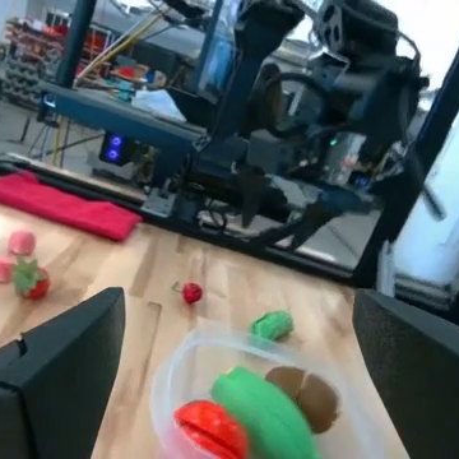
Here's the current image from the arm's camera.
To help someone find the brown egg-shaped toy fruit at pixel [309, 390], should I tell them to look left of the small strawberry at pixel [31, 279] in the image?
[A] yes
[B] no
B
If this photo were flipped horizontally, which side of the small strawberry at pixel [31, 279] would the brown egg-shaped toy fruit at pixel [309, 390] appear on, right or left?
[A] left
[B] right
A
Measuring distance in pixels from the image's bottom edge, which of the small strawberry at pixel [31, 279] or the brown egg-shaped toy fruit at pixel [309, 390] is closer?
[A] the brown egg-shaped toy fruit
[B] the small strawberry
A
